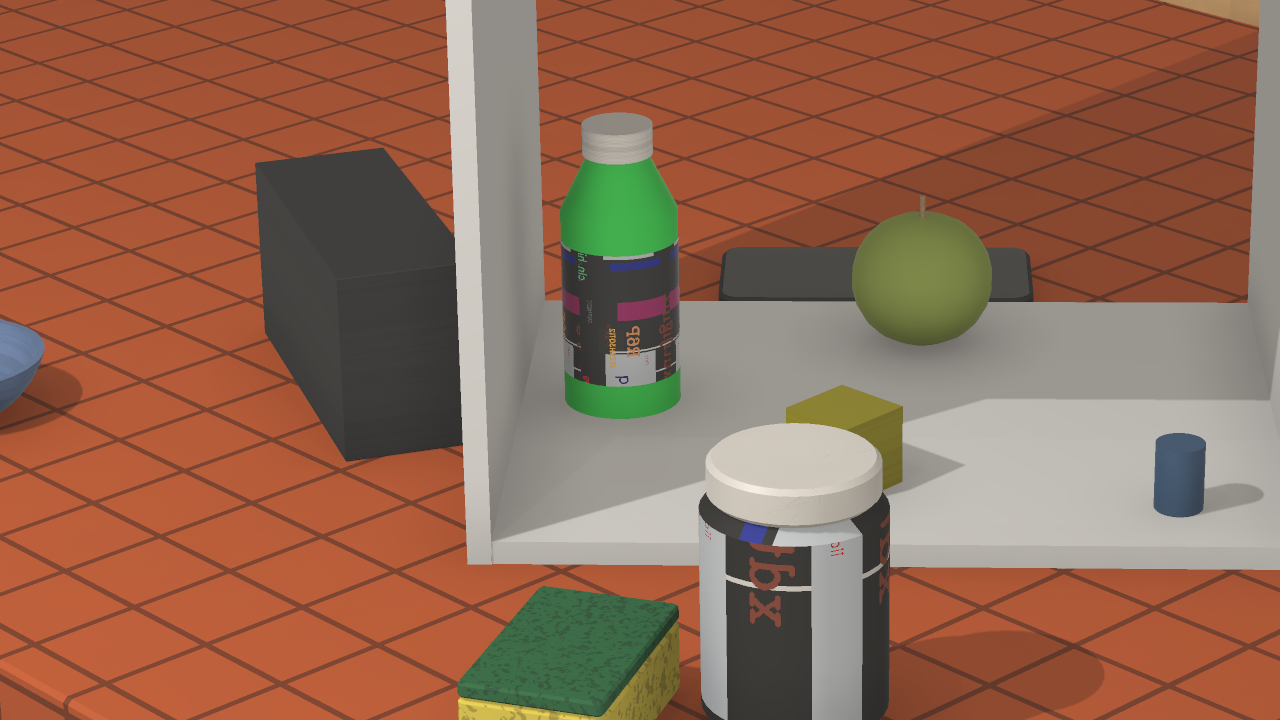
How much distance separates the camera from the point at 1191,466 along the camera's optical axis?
158.4 cm

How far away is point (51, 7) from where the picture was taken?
2.31 meters

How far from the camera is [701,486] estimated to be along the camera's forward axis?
1.63m

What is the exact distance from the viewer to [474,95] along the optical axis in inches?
59.54

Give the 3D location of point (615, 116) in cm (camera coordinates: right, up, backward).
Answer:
(-1.0, 10.3, -168.2)

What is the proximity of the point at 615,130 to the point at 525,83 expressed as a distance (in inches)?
2.99

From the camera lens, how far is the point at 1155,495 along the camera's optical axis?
1597 millimetres

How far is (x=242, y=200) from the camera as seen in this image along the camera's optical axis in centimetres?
199.2

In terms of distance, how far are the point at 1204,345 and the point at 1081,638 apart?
0.28 meters

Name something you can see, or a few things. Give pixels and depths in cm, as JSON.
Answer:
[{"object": "block", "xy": [362, 300], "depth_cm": 166.0}, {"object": "jar", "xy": [794, 576], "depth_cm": 140.1}]

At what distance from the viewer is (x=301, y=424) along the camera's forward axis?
1723mm

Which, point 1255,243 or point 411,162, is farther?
point 411,162

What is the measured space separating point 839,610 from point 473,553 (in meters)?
0.22

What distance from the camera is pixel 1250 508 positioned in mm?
1599

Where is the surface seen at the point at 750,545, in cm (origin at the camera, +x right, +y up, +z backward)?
(3.9, -6.6, -140.1)

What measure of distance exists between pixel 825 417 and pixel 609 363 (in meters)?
0.12

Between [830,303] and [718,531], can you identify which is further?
[830,303]

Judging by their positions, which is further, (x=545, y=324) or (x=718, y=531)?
(x=545, y=324)
